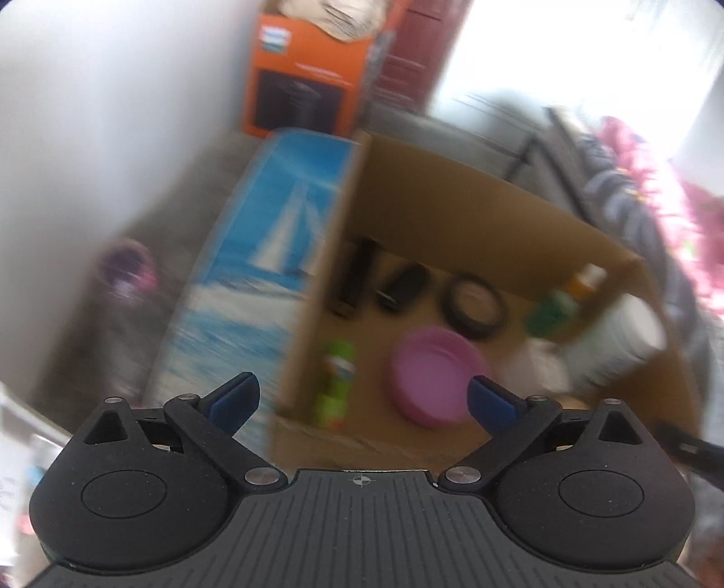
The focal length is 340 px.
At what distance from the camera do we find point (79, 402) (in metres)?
0.52

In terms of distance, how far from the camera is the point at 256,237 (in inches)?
11.29

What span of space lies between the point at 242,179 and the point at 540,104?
64.94 inches

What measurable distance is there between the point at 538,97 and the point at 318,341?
6.515ft

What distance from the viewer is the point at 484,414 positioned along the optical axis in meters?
0.12

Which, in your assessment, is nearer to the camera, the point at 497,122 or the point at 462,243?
the point at 462,243

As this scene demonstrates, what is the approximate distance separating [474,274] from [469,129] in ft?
5.94

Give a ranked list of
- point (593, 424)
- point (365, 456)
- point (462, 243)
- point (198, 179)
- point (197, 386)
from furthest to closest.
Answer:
point (198, 179)
point (462, 243)
point (197, 386)
point (365, 456)
point (593, 424)

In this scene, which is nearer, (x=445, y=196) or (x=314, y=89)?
(x=445, y=196)

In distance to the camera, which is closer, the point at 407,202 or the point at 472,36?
the point at 407,202

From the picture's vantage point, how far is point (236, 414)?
11.3 cm

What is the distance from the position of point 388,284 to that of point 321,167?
0.19 meters

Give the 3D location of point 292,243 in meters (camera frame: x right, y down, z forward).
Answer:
(-0.062, -0.048, 0.293)

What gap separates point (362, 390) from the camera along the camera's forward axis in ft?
0.74

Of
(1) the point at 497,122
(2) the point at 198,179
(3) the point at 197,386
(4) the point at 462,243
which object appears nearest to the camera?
(3) the point at 197,386

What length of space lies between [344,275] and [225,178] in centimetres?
94.5

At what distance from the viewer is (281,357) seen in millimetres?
227

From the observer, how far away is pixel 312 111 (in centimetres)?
108.0

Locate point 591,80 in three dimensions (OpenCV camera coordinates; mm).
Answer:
(1280, -1224, 1285)

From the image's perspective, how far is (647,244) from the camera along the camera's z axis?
497mm

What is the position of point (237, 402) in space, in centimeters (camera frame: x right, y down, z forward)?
(-4.5, 3.7, 11.3)

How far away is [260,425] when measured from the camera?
0.20m

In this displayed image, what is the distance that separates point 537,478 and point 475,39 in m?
1.95
